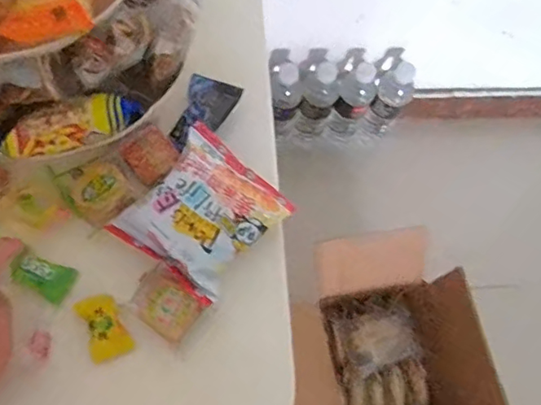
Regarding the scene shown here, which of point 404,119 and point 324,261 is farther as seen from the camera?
point 404,119

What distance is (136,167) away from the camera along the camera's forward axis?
45.5 centimetres

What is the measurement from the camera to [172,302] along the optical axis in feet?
1.349

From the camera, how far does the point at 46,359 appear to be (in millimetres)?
397

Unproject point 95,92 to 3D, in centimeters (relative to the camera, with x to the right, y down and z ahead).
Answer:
(-12.9, -8.1, 39.4)

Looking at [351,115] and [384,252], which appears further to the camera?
[351,115]

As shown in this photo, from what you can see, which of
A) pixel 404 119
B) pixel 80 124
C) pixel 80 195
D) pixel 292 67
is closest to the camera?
pixel 80 124

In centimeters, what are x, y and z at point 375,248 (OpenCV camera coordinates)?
(14.9, 6.6, 79.5)

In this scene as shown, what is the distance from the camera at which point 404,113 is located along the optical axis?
107.7 centimetres

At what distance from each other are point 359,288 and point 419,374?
17.1cm

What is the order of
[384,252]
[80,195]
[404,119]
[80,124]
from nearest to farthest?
1. [80,124]
2. [80,195]
3. [384,252]
4. [404,119]

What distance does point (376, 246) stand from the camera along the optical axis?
0.795 meters

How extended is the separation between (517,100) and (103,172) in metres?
0.909

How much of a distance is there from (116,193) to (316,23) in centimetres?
57.3

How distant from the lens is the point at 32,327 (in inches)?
15.69

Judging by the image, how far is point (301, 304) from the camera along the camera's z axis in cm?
79.4

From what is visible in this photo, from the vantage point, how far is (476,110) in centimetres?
109.4

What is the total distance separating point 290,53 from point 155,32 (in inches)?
20.69

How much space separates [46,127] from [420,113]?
2.772ft

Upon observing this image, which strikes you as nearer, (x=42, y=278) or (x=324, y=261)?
(x=42, y=278)

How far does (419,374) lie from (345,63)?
516 mm

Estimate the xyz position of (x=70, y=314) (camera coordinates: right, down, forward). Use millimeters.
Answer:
(-156, 87, 418)

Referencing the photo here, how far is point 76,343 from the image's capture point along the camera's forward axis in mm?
407
